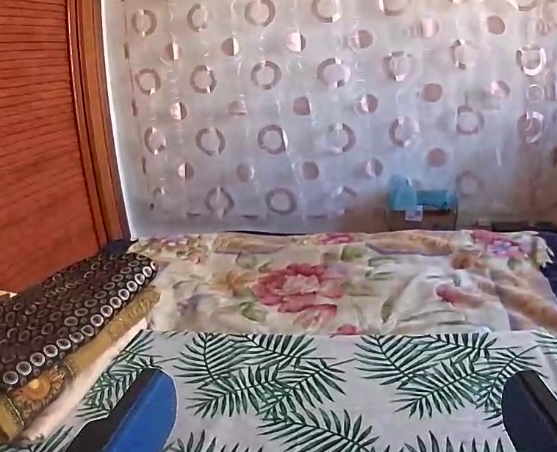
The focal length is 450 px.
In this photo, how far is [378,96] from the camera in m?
2.085

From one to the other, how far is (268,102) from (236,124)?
210 mm

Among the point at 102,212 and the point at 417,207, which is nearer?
the point at 102,212

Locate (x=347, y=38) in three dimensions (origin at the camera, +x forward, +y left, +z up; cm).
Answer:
(203.3, -30.7, 89.6)

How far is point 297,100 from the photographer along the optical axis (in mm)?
2202

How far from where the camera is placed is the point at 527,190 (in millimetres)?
1987

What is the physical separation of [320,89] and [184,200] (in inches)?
38.74

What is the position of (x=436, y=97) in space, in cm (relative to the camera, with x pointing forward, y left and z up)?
(200.3, -72.7, 61.7)

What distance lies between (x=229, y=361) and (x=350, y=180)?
1808 mm

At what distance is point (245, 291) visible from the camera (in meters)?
1.233

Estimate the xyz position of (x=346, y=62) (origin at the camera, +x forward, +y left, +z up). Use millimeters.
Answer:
(2073, -306, 787)

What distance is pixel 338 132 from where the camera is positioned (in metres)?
2.197

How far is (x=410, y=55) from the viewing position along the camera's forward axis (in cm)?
197.5

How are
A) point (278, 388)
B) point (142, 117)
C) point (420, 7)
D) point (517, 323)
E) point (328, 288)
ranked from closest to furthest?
point (278, 388) < point (517, 323) < point (328, 288) < point (420, 7) < point (142, 117)

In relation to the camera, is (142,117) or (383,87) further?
(142,117)

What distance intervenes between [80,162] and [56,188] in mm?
146

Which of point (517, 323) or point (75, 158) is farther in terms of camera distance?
point (75, 158)

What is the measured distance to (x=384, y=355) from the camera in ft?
1.708

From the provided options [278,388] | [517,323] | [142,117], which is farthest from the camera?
[142,117]

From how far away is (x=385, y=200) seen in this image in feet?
7.336

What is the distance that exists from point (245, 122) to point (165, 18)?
2.458ft

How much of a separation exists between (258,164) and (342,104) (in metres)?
0.535

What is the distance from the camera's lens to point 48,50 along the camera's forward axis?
4.017 ft
